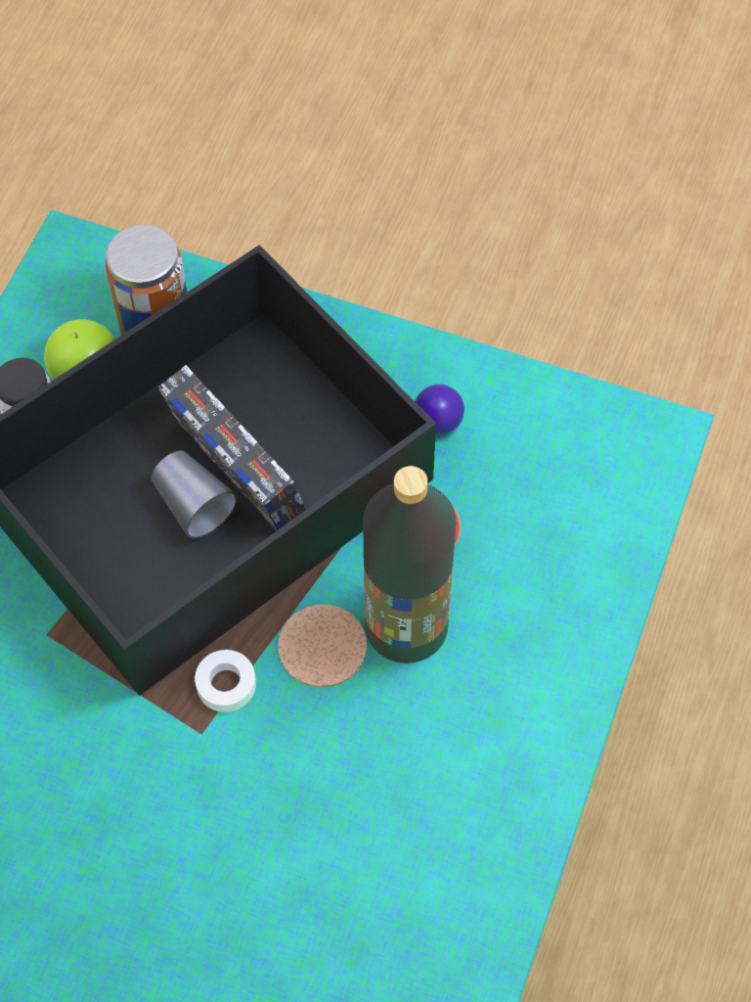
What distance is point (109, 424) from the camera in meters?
1.958

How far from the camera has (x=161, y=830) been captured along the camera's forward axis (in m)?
1.736

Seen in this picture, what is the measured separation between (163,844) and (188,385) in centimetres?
48.6

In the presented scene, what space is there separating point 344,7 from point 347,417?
1704mm

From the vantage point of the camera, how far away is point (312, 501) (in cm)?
191.0

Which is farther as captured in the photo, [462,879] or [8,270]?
[8,270]

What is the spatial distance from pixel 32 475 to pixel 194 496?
20.8 cm

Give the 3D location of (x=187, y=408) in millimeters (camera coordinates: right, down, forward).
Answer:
(-201, -98, 1861)

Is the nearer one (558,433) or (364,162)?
(558,433)

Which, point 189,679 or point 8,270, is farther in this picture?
point 8,270

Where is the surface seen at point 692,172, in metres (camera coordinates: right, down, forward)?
(0.586, -0.606, 3.225)

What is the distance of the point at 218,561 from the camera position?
1.875m

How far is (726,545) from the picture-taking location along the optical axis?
285.6 centimetres

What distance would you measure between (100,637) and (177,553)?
0.475 feet

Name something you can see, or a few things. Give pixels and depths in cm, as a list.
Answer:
- coaster [322, 646]: 182.6 cm
- jar [143, 273]: 187.5 cm

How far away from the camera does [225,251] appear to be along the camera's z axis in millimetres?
3142

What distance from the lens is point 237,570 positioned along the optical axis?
174.7 cm

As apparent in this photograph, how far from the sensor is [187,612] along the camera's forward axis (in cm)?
173.6
